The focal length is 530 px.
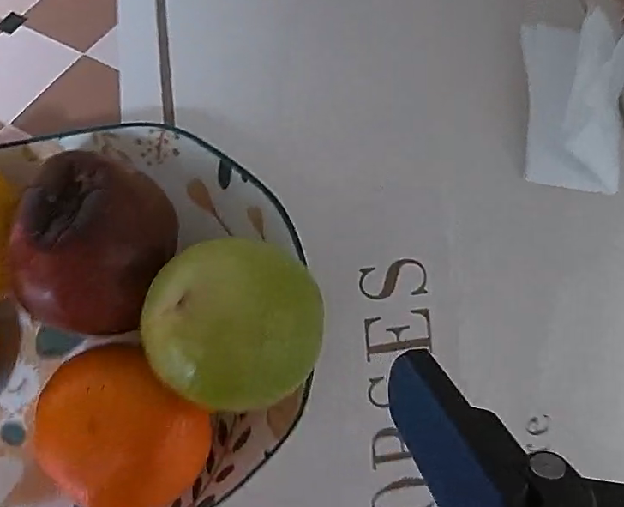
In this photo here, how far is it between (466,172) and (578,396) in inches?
4.55

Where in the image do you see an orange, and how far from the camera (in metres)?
(122, 432), 0.154 metres

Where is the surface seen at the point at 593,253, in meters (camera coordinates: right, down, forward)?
(0.134, 0.003, 0.224)

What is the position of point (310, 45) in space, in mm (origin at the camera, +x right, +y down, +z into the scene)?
(2, -94, 229)

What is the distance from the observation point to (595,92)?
0.689ft

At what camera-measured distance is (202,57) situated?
227 millimetres

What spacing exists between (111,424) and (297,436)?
0.085m

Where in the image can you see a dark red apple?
(92, 252)

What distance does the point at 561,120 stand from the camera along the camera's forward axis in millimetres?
213

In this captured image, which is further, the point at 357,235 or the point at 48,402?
the point at 357,235

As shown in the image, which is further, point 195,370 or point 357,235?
point 357,235

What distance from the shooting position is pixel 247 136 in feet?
0.735

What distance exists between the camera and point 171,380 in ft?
0.496

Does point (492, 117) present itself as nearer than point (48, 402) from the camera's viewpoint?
No

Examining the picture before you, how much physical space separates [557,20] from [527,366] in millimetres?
169

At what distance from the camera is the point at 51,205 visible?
150 millimetres

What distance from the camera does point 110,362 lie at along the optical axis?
6.48 inches

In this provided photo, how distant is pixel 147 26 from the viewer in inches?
8.98

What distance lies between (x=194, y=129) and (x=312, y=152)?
0.174 ft

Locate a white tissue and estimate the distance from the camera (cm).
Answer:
[580,115], 21.0 cm
